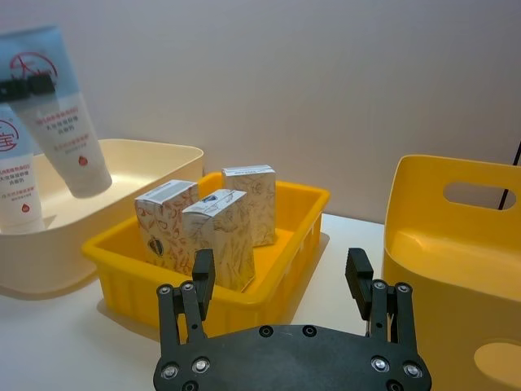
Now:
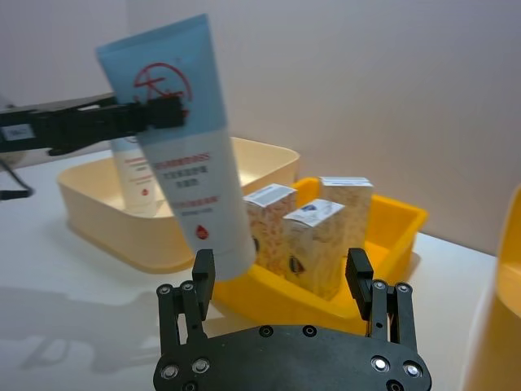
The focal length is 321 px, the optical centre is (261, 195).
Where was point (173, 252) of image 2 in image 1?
[64, 270]
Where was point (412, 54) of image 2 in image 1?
[298, 43]
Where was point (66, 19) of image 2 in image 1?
out of view
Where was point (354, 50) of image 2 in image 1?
[245, 42]
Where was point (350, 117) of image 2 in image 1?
[249, 109]
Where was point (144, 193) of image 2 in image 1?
[24, 209]
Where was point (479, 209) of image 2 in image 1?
[373, 185]
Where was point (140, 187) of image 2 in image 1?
[18, 203]
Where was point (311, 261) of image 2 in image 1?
[217, 253]
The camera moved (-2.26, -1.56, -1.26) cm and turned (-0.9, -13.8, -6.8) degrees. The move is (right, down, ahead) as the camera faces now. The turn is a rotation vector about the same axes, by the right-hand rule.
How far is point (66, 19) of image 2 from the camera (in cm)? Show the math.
In image 1: out of view, so can't triangulate
Depth ≈ 71.3 cm
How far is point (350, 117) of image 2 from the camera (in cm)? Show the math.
In image 1: (249, 109)
Lens distortion: small
With the camera's turn undone = (249, 109) rotated by (0.9, 13.8, 6.8) degrees = (338, 105)
Disparity in x = 338 − 350 = -12 px
Pixels from centre = 338 − 261 = 77 px
Depth = (focal length × move right − pixels from centre × move ahead) / disparity = (321 × (-2.26) − 77 × (-1.26)) / (-12) = (-725.46 − (-97.02)) / (-12) = -628.44 / (-12) = 52.4 cm
